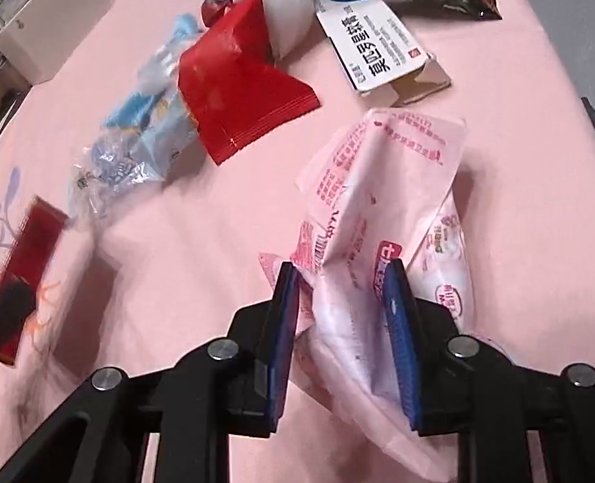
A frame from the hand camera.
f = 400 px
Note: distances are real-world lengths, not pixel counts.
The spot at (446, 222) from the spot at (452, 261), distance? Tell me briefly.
It comes to 14 mm.

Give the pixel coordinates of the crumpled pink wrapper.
(384, 174)

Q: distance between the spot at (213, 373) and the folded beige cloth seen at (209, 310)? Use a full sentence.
I'd need a view that shows the folded beige cloth, and this one doesn't.

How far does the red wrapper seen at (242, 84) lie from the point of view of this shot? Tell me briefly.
About 201 mm from the camera.

